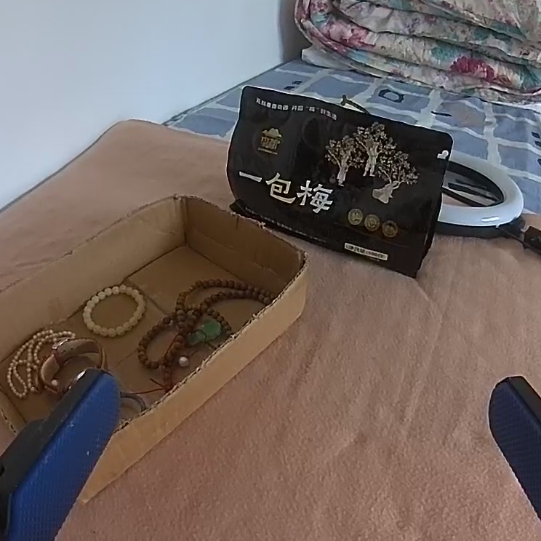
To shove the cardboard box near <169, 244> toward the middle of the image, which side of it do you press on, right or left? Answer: left
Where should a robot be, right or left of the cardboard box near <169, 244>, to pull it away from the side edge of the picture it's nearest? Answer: right
